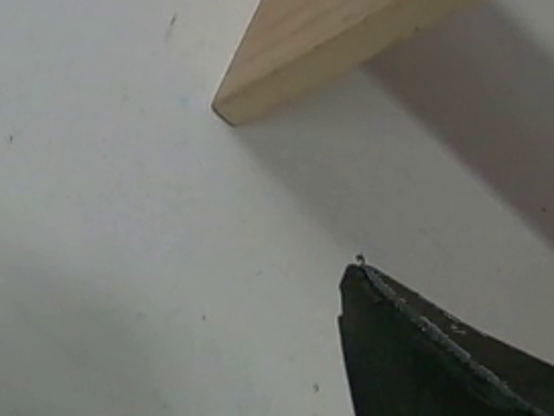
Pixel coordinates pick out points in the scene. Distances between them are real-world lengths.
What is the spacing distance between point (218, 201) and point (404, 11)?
0.350 ft

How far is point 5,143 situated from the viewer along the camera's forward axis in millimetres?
266

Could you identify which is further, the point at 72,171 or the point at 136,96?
the point at 136,96

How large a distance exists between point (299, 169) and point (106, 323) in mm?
123

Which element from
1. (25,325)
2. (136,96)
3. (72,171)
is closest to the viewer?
(25,325)

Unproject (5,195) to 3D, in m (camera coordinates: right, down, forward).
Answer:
(-0.093, -0.004, 0.261)

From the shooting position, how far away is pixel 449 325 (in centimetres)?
11.5

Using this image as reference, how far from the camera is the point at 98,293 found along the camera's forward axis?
276mm

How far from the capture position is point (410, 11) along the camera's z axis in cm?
26.4

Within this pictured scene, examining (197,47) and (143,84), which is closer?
(143,84)

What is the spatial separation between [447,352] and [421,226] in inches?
12.03

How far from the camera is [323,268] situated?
35.3 cm

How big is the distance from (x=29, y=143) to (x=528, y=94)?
0.337 m

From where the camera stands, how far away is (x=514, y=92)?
1.627 ft

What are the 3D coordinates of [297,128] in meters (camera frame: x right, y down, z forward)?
(0.008, -0.036, 0.364)

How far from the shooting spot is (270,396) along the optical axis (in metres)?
0.316

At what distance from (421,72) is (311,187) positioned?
118mm

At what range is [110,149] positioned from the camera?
29.4cm

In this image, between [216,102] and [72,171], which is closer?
[72,171]

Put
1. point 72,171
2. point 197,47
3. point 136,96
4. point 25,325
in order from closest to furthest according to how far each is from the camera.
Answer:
point 25,325, point 72,171, point 136,96, point 197,47

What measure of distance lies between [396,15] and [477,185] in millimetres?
197

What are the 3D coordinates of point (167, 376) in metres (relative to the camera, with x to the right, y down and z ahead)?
(-0.040, 0.061, 0.287)

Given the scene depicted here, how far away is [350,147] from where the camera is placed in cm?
38.5
